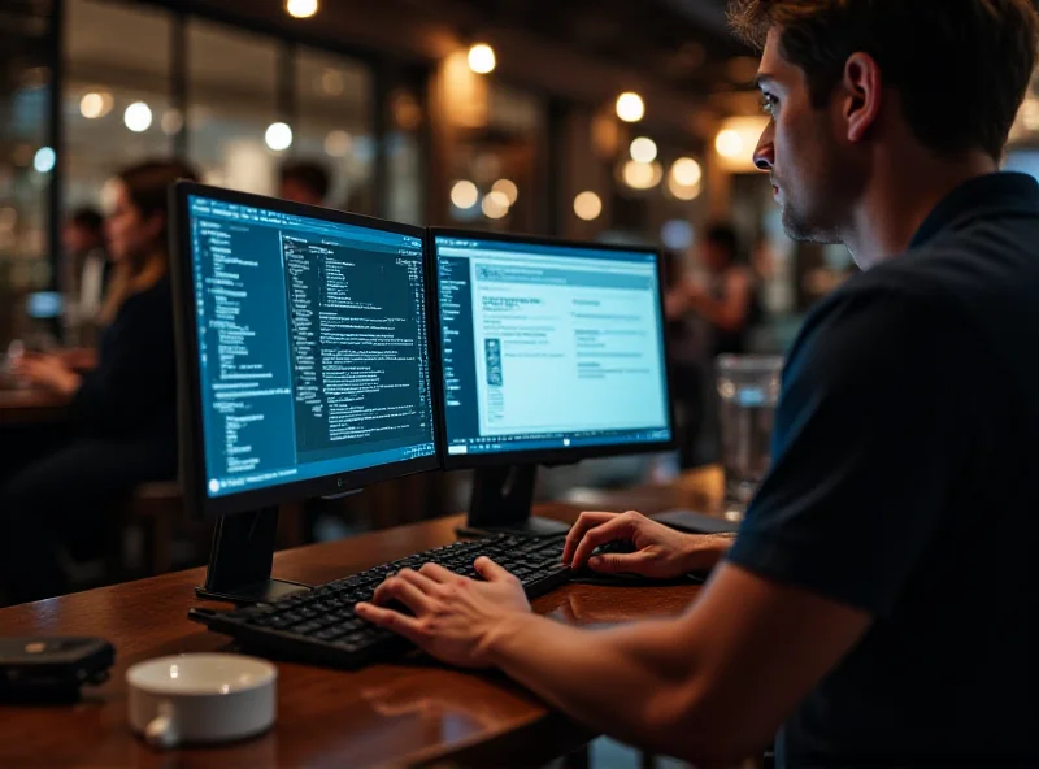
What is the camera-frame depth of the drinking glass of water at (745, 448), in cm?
255.7
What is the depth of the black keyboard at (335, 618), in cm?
113.3
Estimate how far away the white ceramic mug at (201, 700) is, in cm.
89.2
